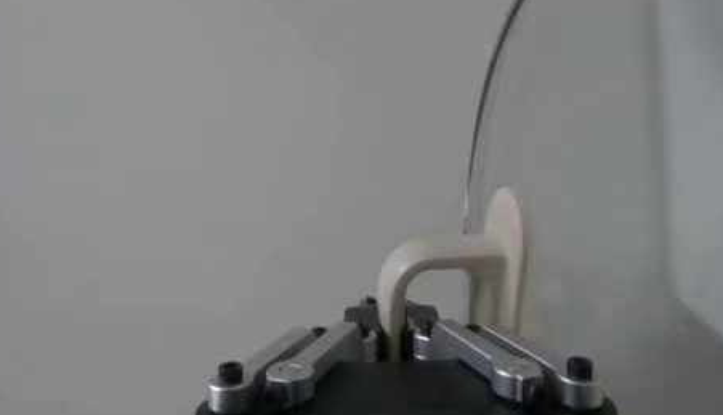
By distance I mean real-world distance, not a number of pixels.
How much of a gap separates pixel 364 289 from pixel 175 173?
0.257 meters

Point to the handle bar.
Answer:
(432, 252)

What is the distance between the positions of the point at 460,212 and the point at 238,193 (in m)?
0.254

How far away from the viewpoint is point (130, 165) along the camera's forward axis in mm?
608

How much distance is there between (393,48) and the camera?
1.800 feet

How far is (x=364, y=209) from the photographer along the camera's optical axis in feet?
1.960

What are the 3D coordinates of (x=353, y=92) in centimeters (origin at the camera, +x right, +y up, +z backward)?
(-0.9, 12.4, -56.4)

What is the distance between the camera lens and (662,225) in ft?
1.842

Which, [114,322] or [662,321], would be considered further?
[114,322]

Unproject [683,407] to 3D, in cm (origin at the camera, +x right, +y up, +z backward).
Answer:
(37.5, -23.3, -61.7)

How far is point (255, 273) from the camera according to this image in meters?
0.631

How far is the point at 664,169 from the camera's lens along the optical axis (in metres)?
0.536

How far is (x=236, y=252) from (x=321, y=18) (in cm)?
28.4

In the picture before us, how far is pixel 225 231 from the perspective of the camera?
62.0 centimetres

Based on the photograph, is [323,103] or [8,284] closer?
[323,103]

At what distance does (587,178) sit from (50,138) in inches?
24.08

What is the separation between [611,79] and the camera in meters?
0.536

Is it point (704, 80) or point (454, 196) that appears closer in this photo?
point (704, 80)
